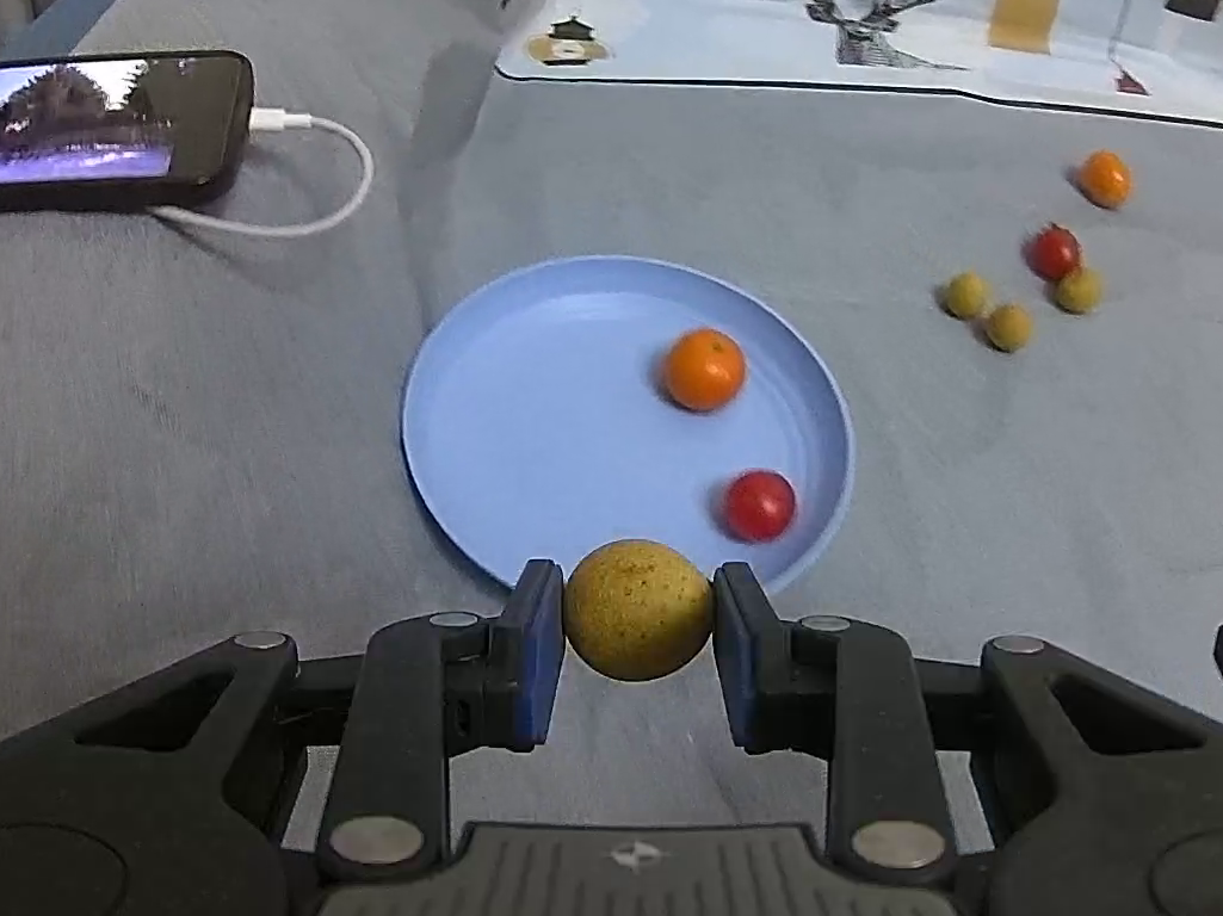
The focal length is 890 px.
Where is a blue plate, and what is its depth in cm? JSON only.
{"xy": [538, 395], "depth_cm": 40.3}
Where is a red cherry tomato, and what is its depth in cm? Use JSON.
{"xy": [761, 505], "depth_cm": 36.3}
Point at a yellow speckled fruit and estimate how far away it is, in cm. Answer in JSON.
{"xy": [640, 610], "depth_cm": 13.1}
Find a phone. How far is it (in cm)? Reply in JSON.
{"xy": [43, 150], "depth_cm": 23.7}
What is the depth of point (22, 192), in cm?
22.8
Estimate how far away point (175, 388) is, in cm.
24.1
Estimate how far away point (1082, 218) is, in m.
0.559
